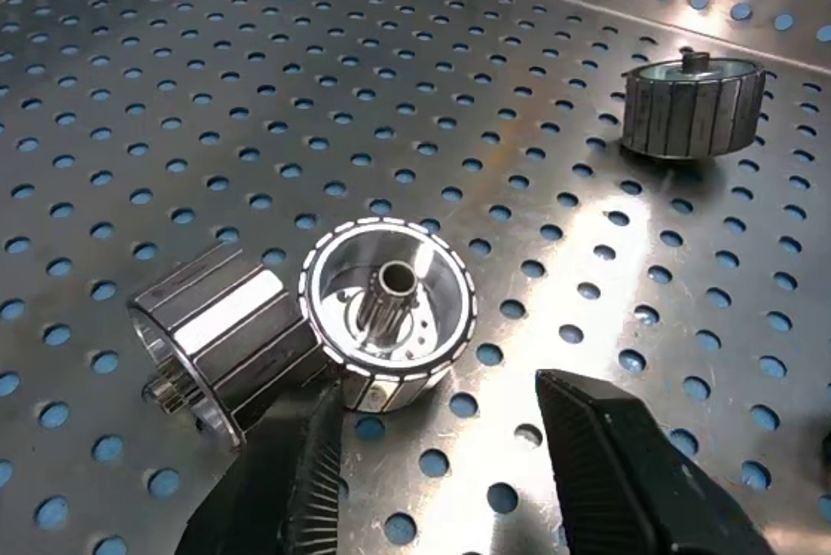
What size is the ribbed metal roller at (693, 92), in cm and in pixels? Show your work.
Real size ~ 3.2 cm
Endpoints: (689, 158), (697, 53)
Size in the image = sqrt((697 - 689)**2 + (158 - 53)**2) = 105 px
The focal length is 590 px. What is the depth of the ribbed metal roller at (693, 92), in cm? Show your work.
Depth = focal length * real size / size in the image = 590 * 3.2 / 105 = 18.0 cm
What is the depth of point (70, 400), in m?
0.125
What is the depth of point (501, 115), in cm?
19.7
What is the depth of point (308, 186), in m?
0.168
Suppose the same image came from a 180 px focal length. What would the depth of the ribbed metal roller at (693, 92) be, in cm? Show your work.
Depth = focal length * real size / size in the image = 180 * 3.2 / 105 = 5.5 cm
